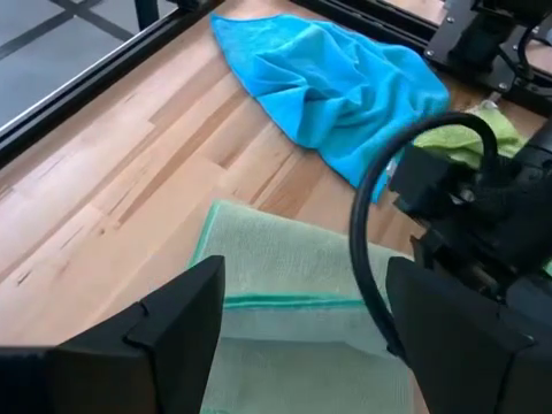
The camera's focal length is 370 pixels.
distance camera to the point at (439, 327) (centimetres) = 8
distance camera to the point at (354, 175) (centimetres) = 41
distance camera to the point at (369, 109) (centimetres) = 45
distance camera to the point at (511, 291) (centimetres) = 20
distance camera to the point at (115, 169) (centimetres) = 39
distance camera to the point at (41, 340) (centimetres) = 29
